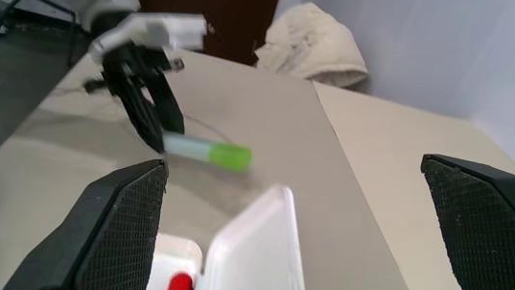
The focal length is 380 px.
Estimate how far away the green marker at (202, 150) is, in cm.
37.1
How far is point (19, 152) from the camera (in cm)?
35.1
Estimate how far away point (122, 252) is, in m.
0.071
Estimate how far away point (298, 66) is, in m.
1.103
